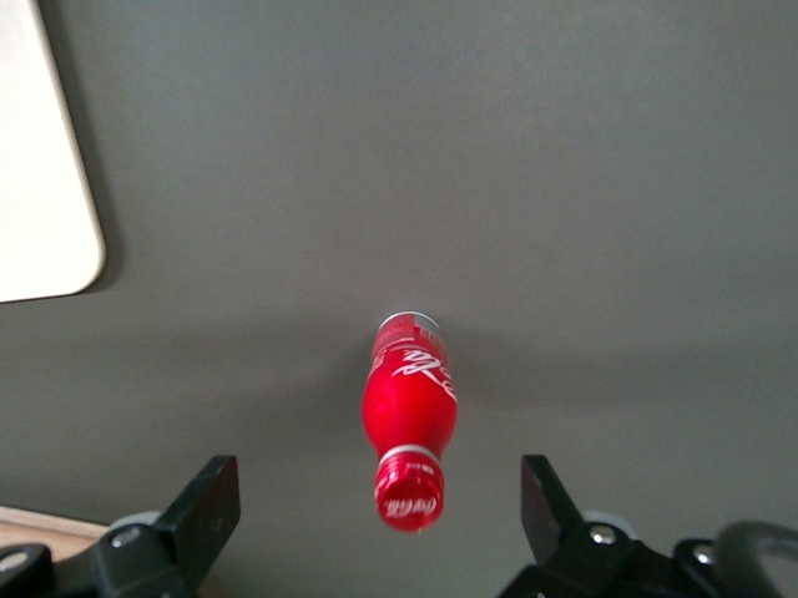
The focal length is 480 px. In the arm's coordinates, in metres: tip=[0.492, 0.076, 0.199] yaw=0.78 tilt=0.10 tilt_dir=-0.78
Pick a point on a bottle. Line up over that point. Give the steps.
Bottle: at (408, 405)
Where the gripper would land: (385, 364)
Gap right in the image ≈ 0.011 m
Gap up in the image ≈ -0.007 m
Image right, in the arm's axes = (cos(yaw), sin(yaw)) = (cos(0.78), sin(0.78)) = (0.711, 0.703)
Image up, in the arm's axes = (-sin(yaw), cos(yaw)) = (-0.703, 0.711)
Move = gap right · image right + gap up · image up = 0.011 · (0.711, 0.703) + (-0.007) · (-0.703, 0.711) = (0.013, 0.003) m
Target = tip + move = (0.492, 0.076) + (0.013, 0.003) = (0.505, 0.079) m
Length of the move = √(0.013² + 0.003²) = 0.013 m
Lined up before moving (within 0.02 m)? 0.013 < 0.02, so yes
